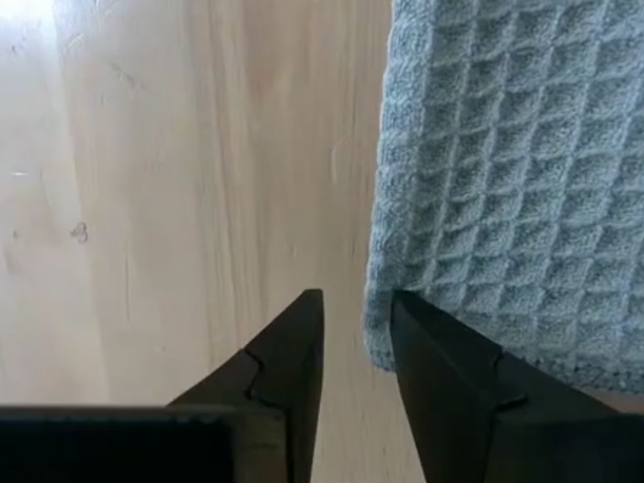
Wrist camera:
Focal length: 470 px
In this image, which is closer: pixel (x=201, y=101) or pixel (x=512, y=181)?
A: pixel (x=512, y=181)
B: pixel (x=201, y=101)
A
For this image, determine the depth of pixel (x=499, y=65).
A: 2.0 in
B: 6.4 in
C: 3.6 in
C
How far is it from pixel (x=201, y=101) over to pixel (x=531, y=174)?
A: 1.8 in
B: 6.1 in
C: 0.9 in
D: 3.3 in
D
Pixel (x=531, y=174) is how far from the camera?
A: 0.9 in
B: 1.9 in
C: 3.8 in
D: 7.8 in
C
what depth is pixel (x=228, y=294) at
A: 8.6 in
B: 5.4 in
B
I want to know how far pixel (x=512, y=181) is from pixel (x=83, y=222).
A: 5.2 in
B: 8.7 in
A
